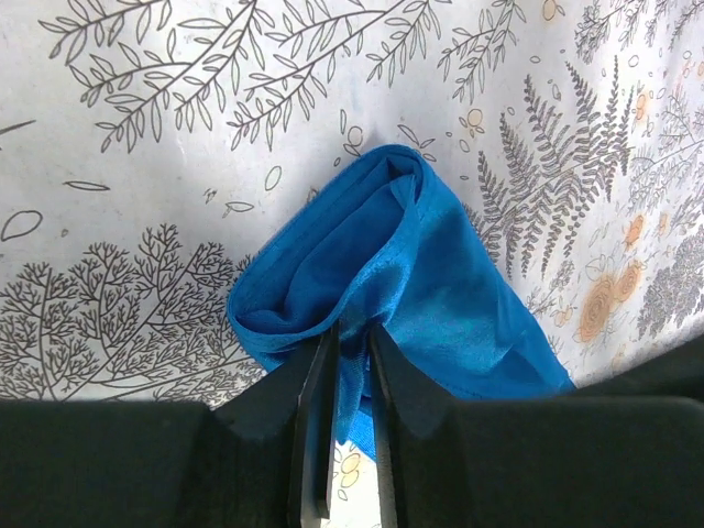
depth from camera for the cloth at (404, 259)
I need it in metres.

0.141 m.

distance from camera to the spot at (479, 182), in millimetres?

187 mm.

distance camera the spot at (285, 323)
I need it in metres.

0.133 m.

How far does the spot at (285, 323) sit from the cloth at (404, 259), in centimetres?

3.9 cm.

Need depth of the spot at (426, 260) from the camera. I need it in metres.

0.162 m.

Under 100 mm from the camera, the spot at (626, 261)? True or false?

False.

